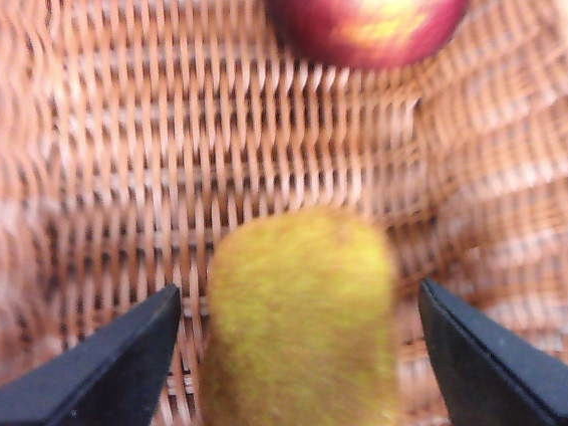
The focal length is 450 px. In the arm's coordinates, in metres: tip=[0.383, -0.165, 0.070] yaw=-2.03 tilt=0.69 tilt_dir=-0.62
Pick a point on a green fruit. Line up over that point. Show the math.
Green fruit: pixel (299, 355)
Where the gripper would land: (305, 295)
Gap right in the image ≈ -0.003 m
Gap up in the image ≈ -0.015 m
Image right, in the arm's axes = (cos(yaw), sin(yaw)) = (cos(-2.03), sin(-2.03)) = (-0.443, -0.896)
Image up, in the arm's axes = (-sin(yaw), cos(yaw)) = (0.896, -0.443)
Move = gap right × image right + gap up × image up = -0.003 × (-0.443, -0.896) + (-0.015) × (0.896, -0.443) = (-0.012, 0.009) m
Goal = tip + move = (0.383, -0.165) + (-0.012, 0.009) = (0.371, -0.156) m
Length of the move = √((-0.012)² + 0.009²) = 0.015 m
Lined up before the move (within 0.02 m)? 0.015 < 0.02, so yes
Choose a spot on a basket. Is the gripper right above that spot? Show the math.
Basket: pixel (148, 120)
Where the gripper would land: (305, 295)
Gap right in the image ≈ -0.052 m
Gap up in the image ≈ 0.061 m
Image right, in the arm's axes = (cos(yaw), sin(yaw)) = (cos(-2.03), sin(-2.03)) = (-0.443, -0.896)
Image up, in the arm's axes = (-sin(yaw), cos(yaw)) = (0.896, -0.443)
Move = gap right × image right + gap up × image up = -0.052 × (-0.443, -0.896) + 0.061 × (0.896, -0.443) = (0.078, 0.020) m
Goal = tip + move = (0.383, -0.165) + (0.078, 0.020) = (0.461, -0.145) m
Length of the move = √(0.078² + 0.020²) = 0.081 m
Lined up (within 0.02 m)? 0.081 ≥ 0.02, so no
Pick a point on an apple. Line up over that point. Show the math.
Apple: pixel (350, 4)
Where the gripper would land: (305, 295)
Gap right in the image ≈ 0.010 m
Gap up in the image ≈ 0.076 m
Image right, in the arm's axes = (cos(yaw), sin(yaw)) = (cos(-2.03), sin(-2.03)) = (-0.443, -0.896)
Image up, in the arm's axes = (-sin(yaw), cos(yaw)) = (0.896, -0.443)
Move = gap right × image right + gap up × image up = 0.010 × (-0.443, -0.896) + 0.076 × (0.896, -0.443) = (0.064, -0.043) m
Goal = tip + move = (0.383, -0.165) + (0.064, -0.043) = (0.447, -0.208) m
Length of the move = √(0.064² + (-0.043)²) = 0.077 m
Lined up before the move (within 0.02 m)? 0.077 ≥ 0.02, so no
